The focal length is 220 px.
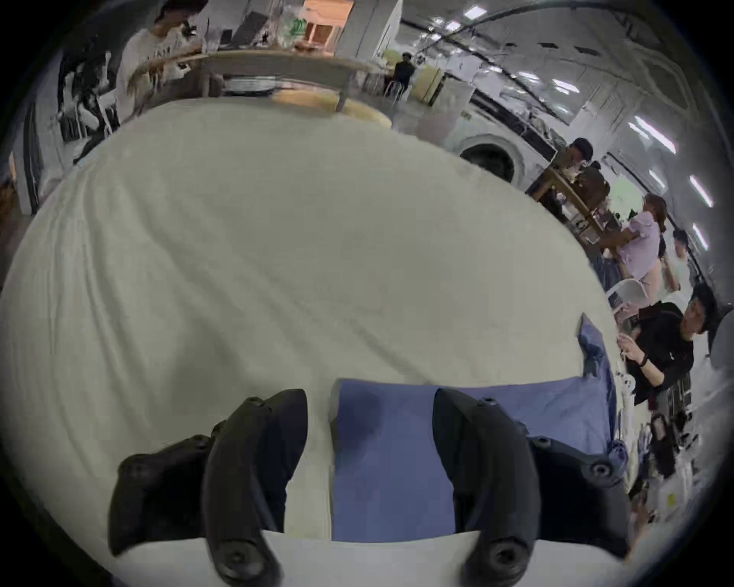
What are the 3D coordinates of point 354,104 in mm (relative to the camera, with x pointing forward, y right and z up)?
(1106, -86, 1283)

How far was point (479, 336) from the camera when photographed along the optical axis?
0.210 metres

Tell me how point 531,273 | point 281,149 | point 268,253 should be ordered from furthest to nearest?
1. point 531,273
2. point 281,149
3. point 268,253

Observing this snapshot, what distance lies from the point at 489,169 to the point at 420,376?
119.8 cm

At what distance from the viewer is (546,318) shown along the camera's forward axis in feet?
0.919

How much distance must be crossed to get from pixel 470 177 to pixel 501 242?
0.897ft

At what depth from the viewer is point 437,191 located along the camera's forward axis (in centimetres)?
35.5

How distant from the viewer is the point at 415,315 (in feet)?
0.644

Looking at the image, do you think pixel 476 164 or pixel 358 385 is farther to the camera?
pixel 476 164

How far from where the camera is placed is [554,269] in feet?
1.308

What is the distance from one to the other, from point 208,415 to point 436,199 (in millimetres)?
400

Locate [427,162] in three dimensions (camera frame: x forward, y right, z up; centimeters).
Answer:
(43.5, 14.1, 30.6)

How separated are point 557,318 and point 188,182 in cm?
60.4

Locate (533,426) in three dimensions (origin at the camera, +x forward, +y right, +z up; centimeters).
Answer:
(17.0, 18.9, -15.0)

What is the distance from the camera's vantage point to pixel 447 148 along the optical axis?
2.767ft

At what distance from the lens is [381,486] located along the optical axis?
0.370 ft

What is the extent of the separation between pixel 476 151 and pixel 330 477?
1237mm

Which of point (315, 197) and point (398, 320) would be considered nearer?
point (398, 320)

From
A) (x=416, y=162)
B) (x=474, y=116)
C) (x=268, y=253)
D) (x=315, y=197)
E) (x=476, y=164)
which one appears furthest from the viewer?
(x=476, y=164)

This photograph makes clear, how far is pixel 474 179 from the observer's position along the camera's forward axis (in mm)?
500

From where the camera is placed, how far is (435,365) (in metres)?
0.176

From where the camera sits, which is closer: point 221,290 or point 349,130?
point 221,290

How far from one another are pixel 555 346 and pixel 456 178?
0.413 meters
